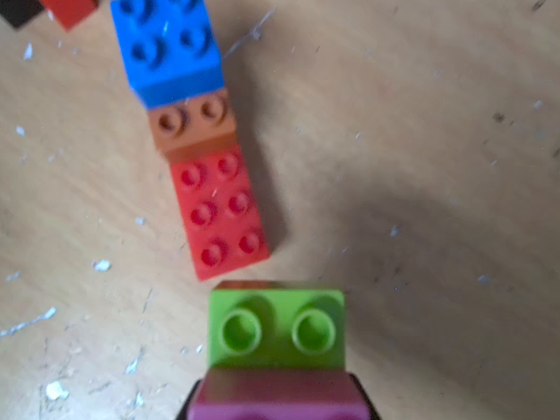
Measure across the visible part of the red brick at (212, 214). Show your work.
Physical size ≈ 3.1 cm
Endpoints: (184, 222), (255, 202)
Size in the image = √((255 − 184)² + (222 − 202)²) = 74 px
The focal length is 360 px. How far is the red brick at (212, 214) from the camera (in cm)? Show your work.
Distance = focal length × physical size ÷ size in the image = 360 × 3.1 ÷ 74 = 15.1 cm
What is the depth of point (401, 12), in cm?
19.6
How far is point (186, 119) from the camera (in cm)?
13.9
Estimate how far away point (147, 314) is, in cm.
16.5
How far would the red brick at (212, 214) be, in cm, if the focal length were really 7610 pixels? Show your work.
Distance = focal length × physical size ÷ size in the image = 7610 × 3.1 ÷ 74 = 318.8 cm
